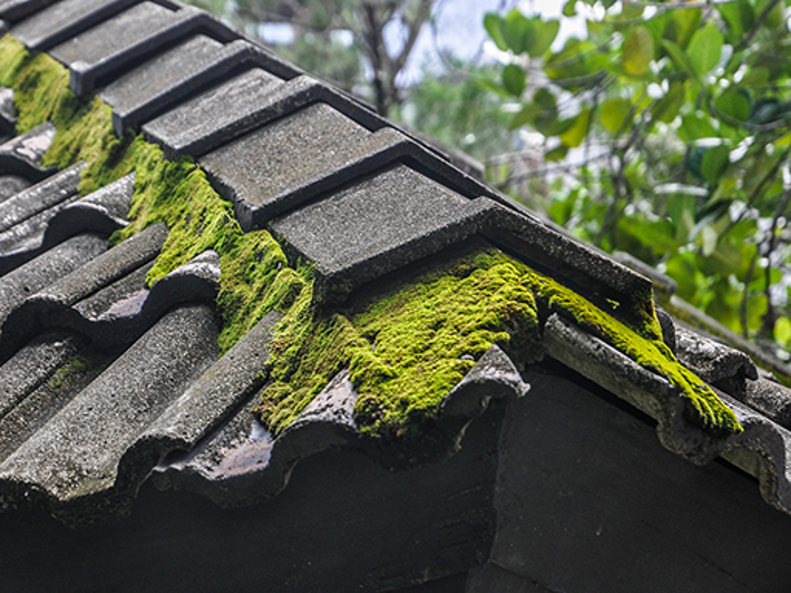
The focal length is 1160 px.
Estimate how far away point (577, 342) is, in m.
0.925
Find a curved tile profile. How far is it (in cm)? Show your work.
Position in the image: (323, 430)
Edges: (156, 482), (527, 386)
Apparent size = √((527 - 156)² + (482 - 386)²) = 383 px
True size ≈ 29.6 cm
Depth = focal length · true size / apparent size = 1160 · 29.6 / 383 = 89.7 cm
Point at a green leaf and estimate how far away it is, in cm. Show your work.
Position in the image: (705, 48)
Edges: (699, 73), (712, 22)
Apparent size = √((712 - 699)² + (73 - 22)²) = 53 px
True size ≈ 8.4 cm
Depth = focal length · true size / apparent size = 1160 · 8.4 / 53 = 183.8 cm
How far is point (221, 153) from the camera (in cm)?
128.4
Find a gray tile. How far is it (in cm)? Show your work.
Position in the image: (377, 227)
Edges: (291, 249), (492, 203)
Apparent size = √((492 - 291)² + (249 - 203)²) = 206 px
True size ≈ 18.8 cm
Depth = focal length · true size / apparent size = 1160 · 18.8 / 206 = 105.9 cm
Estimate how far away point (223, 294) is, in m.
1.125
